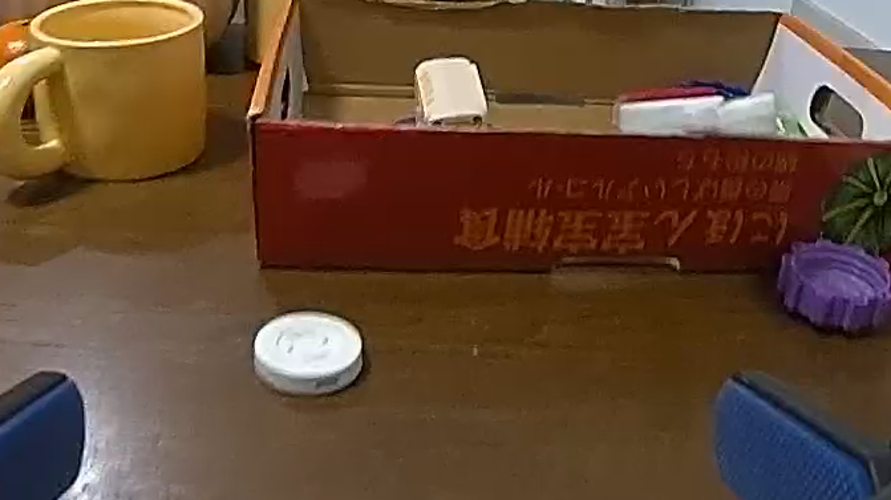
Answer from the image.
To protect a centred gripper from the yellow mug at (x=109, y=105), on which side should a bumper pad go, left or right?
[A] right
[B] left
B
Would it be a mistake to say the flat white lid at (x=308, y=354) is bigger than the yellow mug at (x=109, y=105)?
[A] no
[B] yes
B
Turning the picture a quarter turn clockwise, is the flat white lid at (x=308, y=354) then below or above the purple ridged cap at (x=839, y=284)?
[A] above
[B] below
A
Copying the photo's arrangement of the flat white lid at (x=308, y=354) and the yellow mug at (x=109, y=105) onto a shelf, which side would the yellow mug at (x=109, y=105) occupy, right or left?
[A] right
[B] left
B
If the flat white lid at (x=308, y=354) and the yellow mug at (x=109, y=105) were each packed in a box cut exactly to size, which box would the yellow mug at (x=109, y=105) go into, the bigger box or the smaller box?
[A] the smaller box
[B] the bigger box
B
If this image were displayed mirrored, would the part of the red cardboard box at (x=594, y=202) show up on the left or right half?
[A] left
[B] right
A
